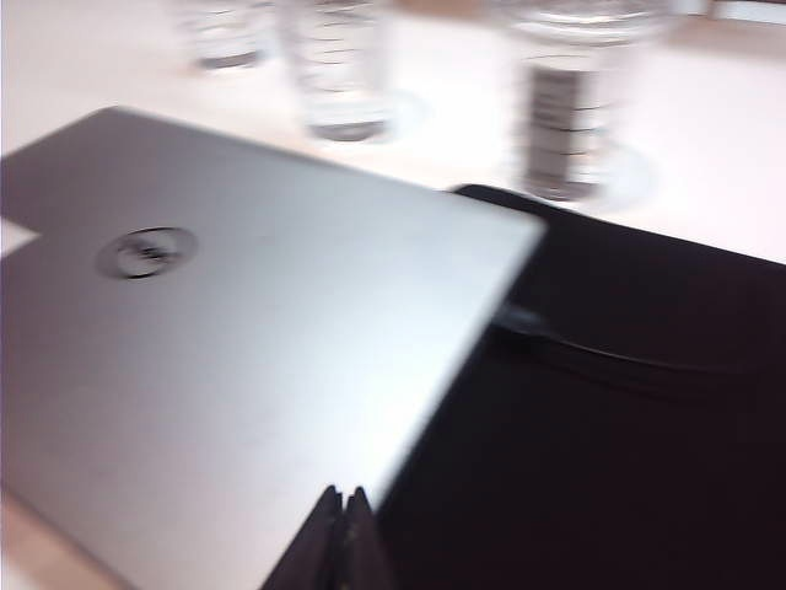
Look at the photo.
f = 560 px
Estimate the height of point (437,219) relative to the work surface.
1.0 inches
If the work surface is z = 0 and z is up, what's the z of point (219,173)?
0.9 inches
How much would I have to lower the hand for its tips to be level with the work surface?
3.8 inches
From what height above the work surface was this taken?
7.4 inches
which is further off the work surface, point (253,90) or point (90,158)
point (90,158)
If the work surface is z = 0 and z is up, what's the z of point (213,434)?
0.9 inches
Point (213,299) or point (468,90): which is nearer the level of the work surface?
point (468,90)
